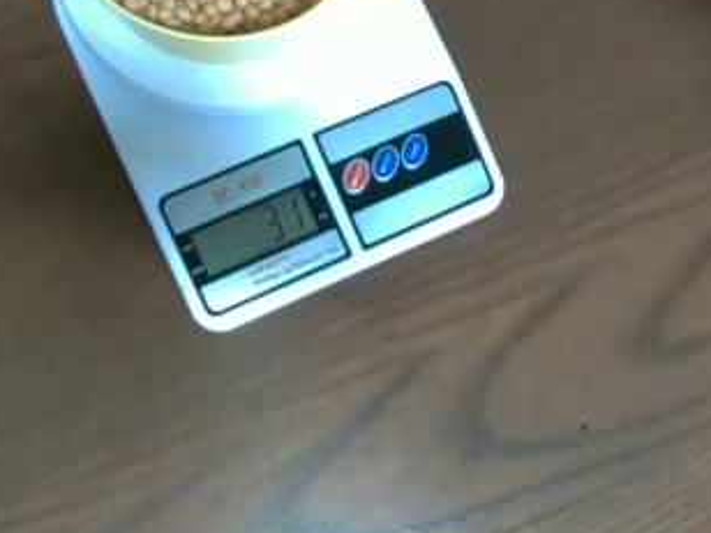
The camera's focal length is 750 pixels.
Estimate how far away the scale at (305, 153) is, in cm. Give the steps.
Real size ~ 15.0 cm
Edges: (116, 145), (423, 7)
Apparent size = sqrt((423 - 116)**2 + (145 - 7)**2) = 337 px
Distance = focal length * real size / apparent size = 750 * 15.0 / 337 = 33.4 cm
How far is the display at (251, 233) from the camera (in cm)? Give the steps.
Real size ~ 5.2 cm
Edges: (201, 255), (311, 208)
Apparent size = sqrt((311 - 201)**2 + (255 - 208)**2) = 120 px
Distance = focal length * real size / apparent size = 750 * 5.2 / 120 = 32.5 cm
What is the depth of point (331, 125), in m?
0.327
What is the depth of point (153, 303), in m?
0.332
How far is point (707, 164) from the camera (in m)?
0.368
